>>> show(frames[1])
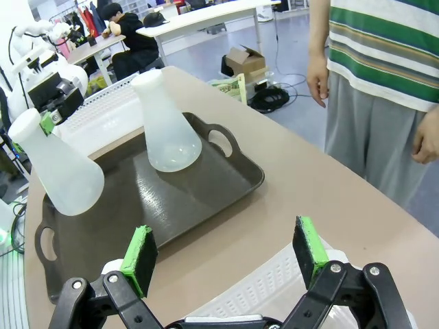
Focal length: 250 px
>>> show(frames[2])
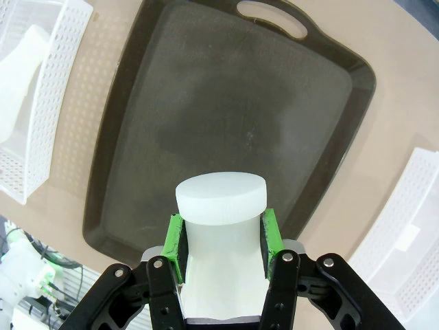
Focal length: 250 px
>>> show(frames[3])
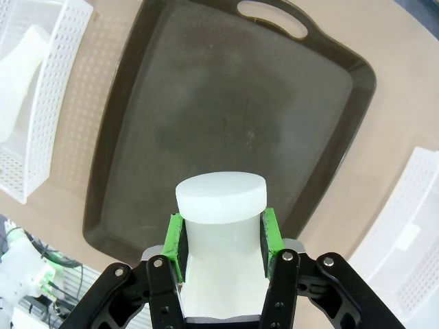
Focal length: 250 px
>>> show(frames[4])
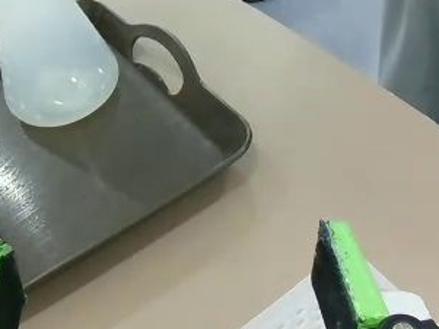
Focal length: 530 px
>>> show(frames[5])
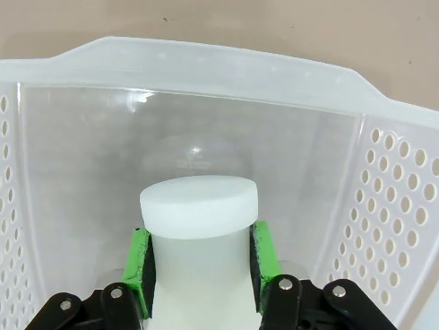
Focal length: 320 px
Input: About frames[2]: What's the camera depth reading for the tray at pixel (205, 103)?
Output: Estimated at 289 mm.
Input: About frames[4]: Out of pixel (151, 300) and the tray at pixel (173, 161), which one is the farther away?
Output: That's the tray at pixel (173, 161).
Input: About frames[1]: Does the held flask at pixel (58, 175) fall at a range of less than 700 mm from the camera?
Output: yes
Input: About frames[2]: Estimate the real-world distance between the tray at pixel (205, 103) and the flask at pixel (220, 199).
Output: Just about 190 mm.
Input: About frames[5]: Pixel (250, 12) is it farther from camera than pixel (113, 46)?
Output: yes
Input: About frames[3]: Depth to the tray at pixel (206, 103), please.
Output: 289 mm, roughly.
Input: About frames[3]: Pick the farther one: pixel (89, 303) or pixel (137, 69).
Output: It's pixel (137, 69).
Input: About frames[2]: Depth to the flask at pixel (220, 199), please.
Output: About 125 mm from the camera.
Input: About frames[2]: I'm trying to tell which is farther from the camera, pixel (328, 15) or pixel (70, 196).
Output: It's pixel (70, 196).
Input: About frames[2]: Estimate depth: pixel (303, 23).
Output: 228 mm from the camera.
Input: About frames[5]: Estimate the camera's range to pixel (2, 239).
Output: Close to 133 mm.
